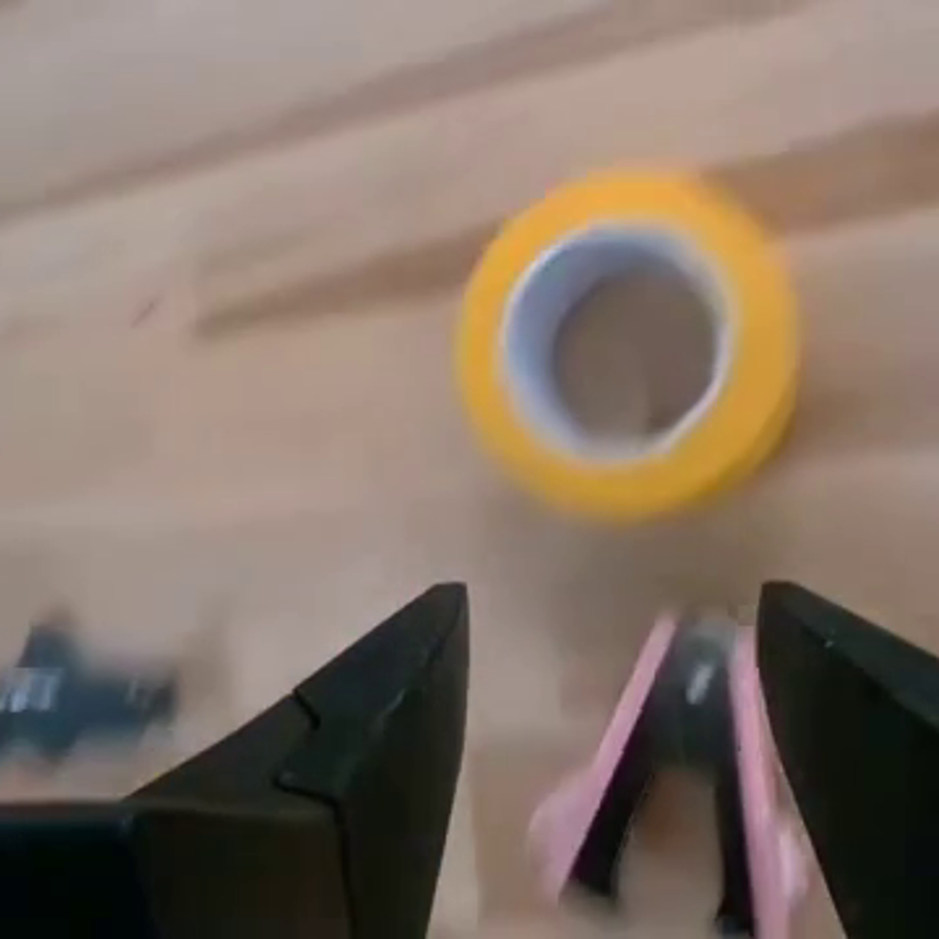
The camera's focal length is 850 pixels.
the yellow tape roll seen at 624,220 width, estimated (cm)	6.4
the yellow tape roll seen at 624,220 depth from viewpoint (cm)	15.2
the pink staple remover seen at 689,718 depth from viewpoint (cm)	16.8
